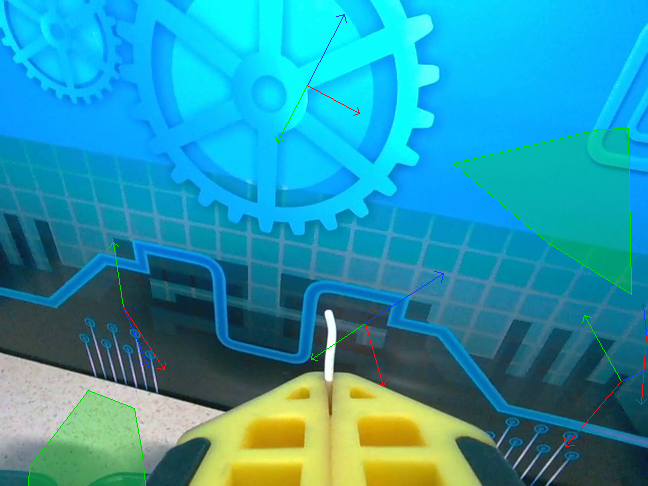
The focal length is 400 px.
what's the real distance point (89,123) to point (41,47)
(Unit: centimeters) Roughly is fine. about 7 centimetres
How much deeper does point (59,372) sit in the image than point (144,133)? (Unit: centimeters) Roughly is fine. about 25 centimetres
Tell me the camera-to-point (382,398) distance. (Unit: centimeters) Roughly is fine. about 8 centimetres
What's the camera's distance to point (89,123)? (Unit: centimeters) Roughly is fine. about 40 centimetres
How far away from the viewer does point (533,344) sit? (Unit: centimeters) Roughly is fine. about 44 centimetres
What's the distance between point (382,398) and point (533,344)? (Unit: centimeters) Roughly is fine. about 43 centimetres
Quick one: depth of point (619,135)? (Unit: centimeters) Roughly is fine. about 31 centimetres
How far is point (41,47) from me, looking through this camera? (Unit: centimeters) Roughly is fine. about 37 centimetres
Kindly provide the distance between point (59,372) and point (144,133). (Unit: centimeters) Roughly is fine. about 48 centimetres
